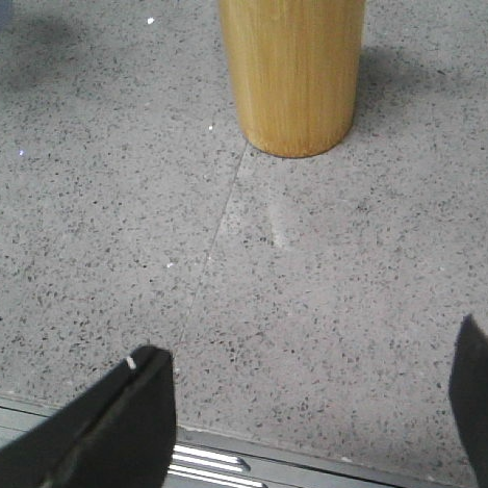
From the fingertips, the distance to the tan bamboo holder at (292,49) comes to 19.7 cm.
